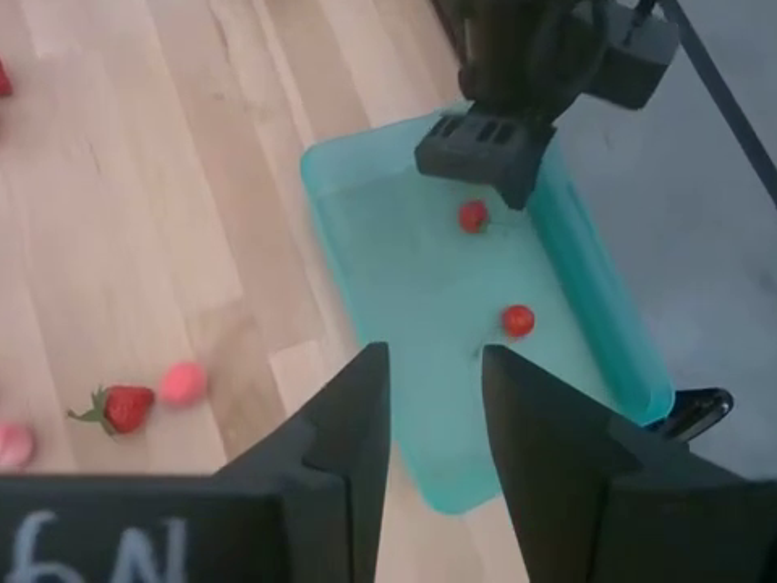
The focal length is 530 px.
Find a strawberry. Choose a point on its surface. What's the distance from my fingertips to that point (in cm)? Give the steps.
Where the fingertips would meet: pixel (428, 378), depth ≈ 10.9 cm
Strawberry: pixel (122, 402), depth ≈ 33.8 cm
Ahead = object depth - fingertip depth = 33.8 - 10.9 = 22.9 cm
Right of the fingertips ≈ -17.5 cm
Down from the fingertips ≈ 5.5 cm
Total distance = √(ahead² + right² + down²) = √(22.9² + (-17.5)² + 5.5²) = 29.3 cm
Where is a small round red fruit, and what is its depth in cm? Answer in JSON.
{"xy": [517, 316], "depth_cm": 40.2}
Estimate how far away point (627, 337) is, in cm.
38.0
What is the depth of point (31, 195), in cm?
38.4
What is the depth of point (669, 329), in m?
1.397
